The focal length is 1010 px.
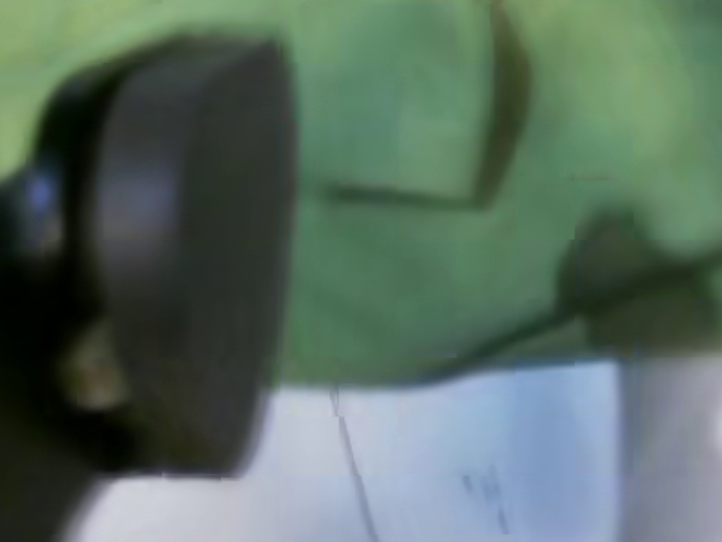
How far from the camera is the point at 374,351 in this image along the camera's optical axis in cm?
26.0

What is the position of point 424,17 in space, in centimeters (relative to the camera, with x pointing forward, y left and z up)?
(24.2, -1.6, 6.2)

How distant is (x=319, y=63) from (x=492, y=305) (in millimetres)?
75

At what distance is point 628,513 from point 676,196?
0.075m

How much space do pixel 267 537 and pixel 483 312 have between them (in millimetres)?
89

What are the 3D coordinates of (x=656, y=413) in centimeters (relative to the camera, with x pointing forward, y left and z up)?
(22.8, -6.9, -3.3)

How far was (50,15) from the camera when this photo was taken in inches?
11.62

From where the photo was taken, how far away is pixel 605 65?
8.78 inches

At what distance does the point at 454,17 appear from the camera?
0.239m

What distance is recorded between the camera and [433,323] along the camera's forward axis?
0.252 m

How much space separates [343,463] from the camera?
268 millimetres

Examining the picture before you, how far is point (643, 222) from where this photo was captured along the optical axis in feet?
0.734

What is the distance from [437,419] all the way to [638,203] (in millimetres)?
74

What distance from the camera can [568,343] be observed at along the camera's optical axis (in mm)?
236

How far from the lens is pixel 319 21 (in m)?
0.256

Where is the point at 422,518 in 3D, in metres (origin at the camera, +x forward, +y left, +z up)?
(0.260, -0.017, -0.062)
